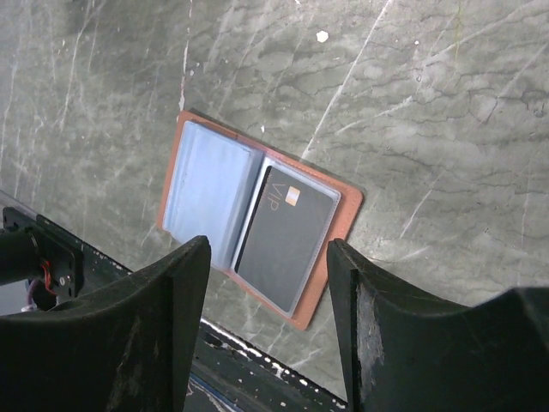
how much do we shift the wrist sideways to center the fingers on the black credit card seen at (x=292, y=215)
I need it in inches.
Best guess: 0.4 in right.
